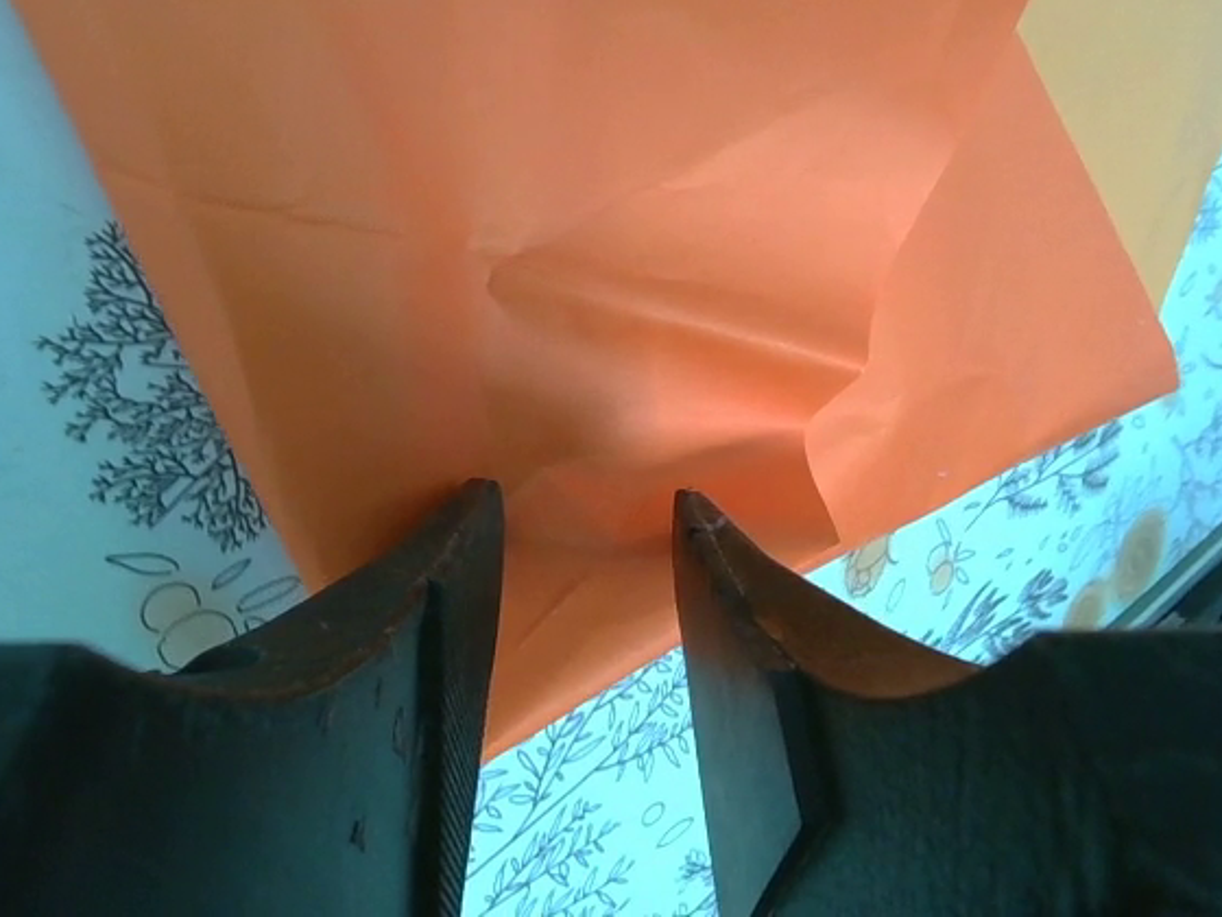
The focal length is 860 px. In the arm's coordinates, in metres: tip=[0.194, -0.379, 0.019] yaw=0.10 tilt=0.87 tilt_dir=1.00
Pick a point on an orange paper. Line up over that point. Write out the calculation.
Orange paper: pixel (555, 184)
Where the gripper would land: (550, 487)
Gap right in the picture ~ -0.001 m
Gap up in the picture ~ 0.054 m
Picture right, in the arm's axes = (cos(yaw), sin(yaw)) = (cos(0.10), sin(0.10)) = (0.995, 0.100)
Picture up, in the arm's axes = (-sin(yaw), cos(yaw)) = (-0.100, 0.995)
Move = gap right * picture right + gap up * picture up = -0.001 * (0.995, 0.100) + 0.054 * (-0.100, 0.995) = (-0.006, 0.054) m
Target = tip + move = (0.194, -0.379) + (-0.006, 0.054) = (0.188, -0.325) m
Length of the move = sqrt((-0.006)**2 + 0.054**2) = 0.054 m
Lined up already (within 0.02 m)? 0.054 >= 0.02, so no
